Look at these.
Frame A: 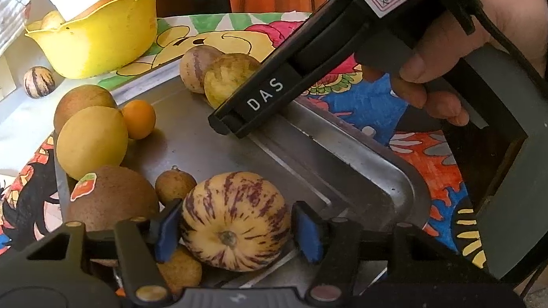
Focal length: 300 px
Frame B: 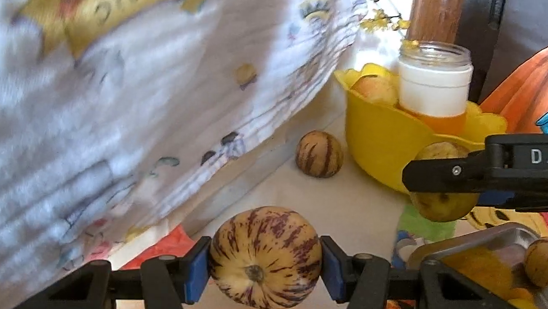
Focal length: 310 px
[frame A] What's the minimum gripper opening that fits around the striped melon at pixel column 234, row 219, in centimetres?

Edge to edge, the striped melon at pixel column 234, row 219 spans 4.8 centimetres.

